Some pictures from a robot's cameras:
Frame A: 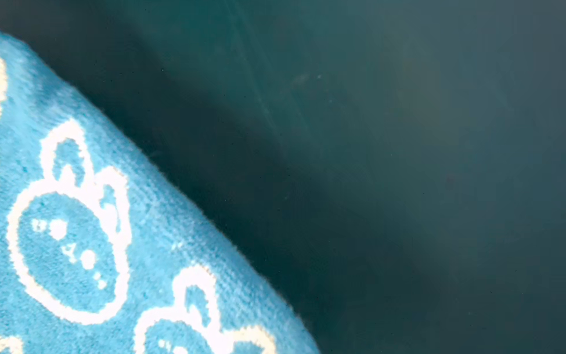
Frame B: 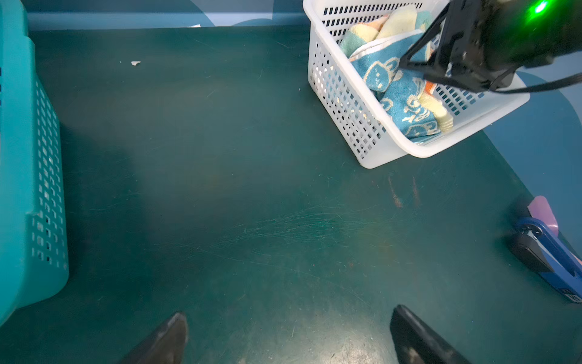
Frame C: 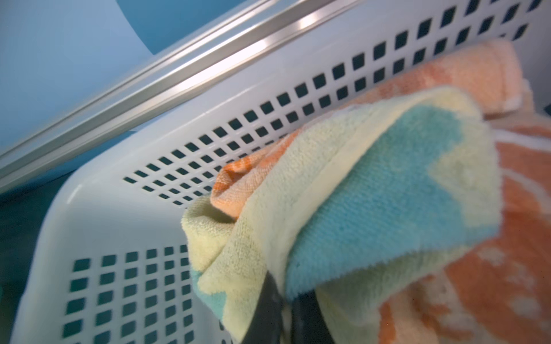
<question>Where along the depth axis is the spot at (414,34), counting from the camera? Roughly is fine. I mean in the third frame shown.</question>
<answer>I'd estimate 93 millimetres.</answer>
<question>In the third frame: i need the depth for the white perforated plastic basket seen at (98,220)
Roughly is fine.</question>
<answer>About 125 millimetres.</answer>
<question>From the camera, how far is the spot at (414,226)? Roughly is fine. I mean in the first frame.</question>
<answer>Around 159 millimetres.</answer>
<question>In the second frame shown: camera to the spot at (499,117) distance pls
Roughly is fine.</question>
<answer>Around 301 millimetres.</answer>
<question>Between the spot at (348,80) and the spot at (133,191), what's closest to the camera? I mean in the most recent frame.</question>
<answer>Pretty sure it's the spot at (348,80).</answer>
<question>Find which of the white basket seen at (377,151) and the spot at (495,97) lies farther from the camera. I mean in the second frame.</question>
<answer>I think the spot at (495,97).</answer>
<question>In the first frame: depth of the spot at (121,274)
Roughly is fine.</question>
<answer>123 millimetres from the camera.</answer>
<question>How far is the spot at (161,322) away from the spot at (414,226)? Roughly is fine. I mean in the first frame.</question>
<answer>Approximately 102 millimetres.</answer>
